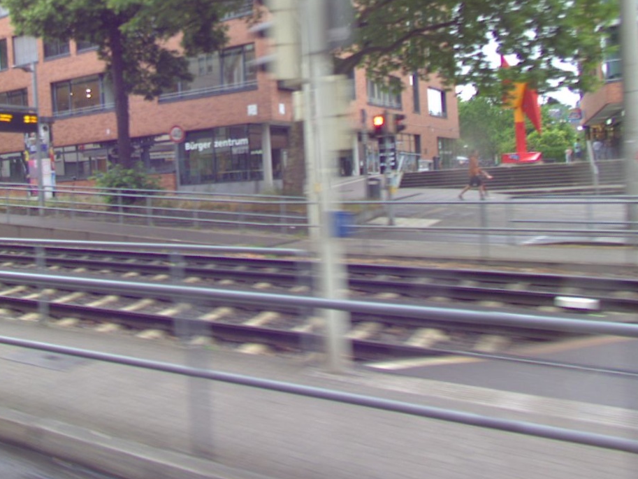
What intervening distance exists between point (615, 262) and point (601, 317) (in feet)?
11.7

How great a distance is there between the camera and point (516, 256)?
12.6 m

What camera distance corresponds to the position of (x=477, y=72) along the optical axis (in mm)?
22774

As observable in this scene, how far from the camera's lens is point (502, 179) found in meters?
33.5

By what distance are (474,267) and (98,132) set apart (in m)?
29.6

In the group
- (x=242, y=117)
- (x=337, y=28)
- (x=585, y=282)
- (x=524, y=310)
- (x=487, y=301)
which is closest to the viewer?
(x=337, y=28)

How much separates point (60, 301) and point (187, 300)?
205cm

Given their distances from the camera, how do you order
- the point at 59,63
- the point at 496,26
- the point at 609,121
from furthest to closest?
the point at 609,121 > the point at 59,63 > the point at 496,26

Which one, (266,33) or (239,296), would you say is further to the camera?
(239,296)

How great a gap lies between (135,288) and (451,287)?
471 cm

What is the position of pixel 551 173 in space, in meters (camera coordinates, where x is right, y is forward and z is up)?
(9.96, 33.52, 2.91)

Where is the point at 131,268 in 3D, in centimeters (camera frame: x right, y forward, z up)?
(-328, 1198, -52)

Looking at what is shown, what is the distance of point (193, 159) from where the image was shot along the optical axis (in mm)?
36855

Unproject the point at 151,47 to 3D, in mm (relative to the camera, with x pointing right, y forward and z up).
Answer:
(-6349, 25637, 7114)

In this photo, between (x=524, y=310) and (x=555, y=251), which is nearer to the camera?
(x=524, y=310)

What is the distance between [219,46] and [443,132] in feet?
123

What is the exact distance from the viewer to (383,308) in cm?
902

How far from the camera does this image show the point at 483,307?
9048 mm

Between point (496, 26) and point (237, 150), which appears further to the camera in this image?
point (237, 150)

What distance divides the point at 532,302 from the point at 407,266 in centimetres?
321

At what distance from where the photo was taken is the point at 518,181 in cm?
3306

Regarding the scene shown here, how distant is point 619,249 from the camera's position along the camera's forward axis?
43.3 ft

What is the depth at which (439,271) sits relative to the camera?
11324 millimetres
